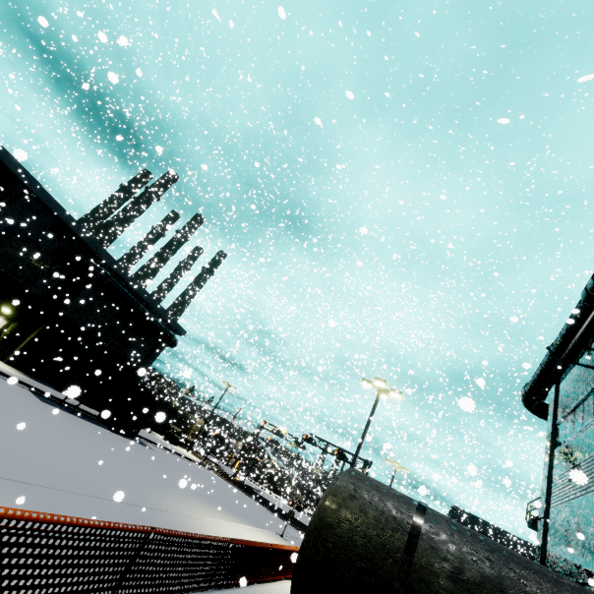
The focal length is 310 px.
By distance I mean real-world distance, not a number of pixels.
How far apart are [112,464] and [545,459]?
74.4 feet

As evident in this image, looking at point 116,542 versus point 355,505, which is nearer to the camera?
point 355,505

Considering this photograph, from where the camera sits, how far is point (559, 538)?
13.8 m

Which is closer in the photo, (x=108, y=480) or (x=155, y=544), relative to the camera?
(x=155, y=544)

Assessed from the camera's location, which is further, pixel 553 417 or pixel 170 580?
pixel 553 417

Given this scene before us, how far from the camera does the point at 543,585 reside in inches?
142

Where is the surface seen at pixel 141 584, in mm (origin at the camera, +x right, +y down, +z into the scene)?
(-2879, 5317, 5911)

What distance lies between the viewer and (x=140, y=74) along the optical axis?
6.87 metres

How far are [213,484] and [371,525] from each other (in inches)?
1182

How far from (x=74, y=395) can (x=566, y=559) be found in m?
18.6

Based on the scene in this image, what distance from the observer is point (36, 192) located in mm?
21964

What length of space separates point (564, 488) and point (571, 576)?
12.1 feet

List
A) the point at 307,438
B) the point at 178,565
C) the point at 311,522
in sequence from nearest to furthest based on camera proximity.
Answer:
the point at 311,522 < the point at 178,565 < the point at 307,438

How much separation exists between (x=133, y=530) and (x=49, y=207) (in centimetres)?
2514

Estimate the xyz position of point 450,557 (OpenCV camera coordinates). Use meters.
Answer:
(1.88, 3.16, 3.84)

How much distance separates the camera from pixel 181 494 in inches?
695

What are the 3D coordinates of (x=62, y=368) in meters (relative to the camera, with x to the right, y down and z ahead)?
(-15.52, 4.71, 21.10)

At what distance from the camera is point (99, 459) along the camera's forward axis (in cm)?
1466

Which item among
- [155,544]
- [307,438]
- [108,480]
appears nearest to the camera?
[155,544]

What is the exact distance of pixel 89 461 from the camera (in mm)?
13473

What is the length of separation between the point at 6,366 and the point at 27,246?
28.4 feet

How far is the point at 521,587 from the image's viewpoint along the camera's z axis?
3.56 m

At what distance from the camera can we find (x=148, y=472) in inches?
713
